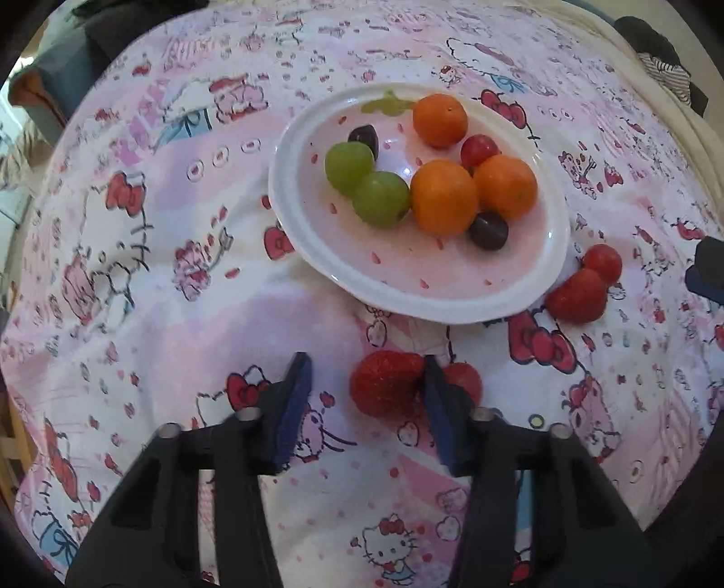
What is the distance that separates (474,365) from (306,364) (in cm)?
8.8

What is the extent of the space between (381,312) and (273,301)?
5.3 cm

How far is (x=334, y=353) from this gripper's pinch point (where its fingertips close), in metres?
0.015

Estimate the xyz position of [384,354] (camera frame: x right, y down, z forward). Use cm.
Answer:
(0.8, 2.6, 11.2)

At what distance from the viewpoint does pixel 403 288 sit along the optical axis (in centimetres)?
14.0

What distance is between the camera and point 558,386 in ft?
0.403

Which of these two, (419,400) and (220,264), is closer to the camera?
(419,400)

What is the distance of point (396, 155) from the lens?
0.610ft

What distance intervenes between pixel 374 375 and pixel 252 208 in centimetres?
12.1

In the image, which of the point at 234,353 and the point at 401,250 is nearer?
the point at 234,353

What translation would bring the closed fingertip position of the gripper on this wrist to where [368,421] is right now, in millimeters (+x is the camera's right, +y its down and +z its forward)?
(2, 28, -7)

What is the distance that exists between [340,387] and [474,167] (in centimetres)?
16.4

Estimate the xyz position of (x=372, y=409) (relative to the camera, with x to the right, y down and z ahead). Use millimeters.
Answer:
(4, 49, 109)

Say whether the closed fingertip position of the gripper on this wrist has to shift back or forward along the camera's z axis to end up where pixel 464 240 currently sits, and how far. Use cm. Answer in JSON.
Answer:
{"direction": "forward", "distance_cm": 3.4}

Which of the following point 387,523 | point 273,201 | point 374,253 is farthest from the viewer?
point 374,253

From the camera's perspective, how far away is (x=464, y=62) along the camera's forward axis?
0.225m

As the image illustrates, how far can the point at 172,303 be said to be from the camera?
0.414ft

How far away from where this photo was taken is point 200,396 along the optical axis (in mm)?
109

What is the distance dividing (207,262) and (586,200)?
29.4 centimetres

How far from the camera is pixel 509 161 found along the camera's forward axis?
14.4 centimetres

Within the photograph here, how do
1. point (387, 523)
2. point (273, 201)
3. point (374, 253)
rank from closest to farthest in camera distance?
point (387, 523)
point (273, 201)
point (374, 253)

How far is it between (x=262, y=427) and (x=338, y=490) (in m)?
0.068

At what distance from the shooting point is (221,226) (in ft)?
0.500

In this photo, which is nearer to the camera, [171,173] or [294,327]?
[294,327]

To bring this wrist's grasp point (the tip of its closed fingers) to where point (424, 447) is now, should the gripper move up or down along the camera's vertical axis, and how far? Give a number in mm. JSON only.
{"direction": "down", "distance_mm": 41}

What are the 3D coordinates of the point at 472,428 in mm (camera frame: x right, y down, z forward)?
(30, 39, 67)

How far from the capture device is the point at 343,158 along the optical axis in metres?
0.148
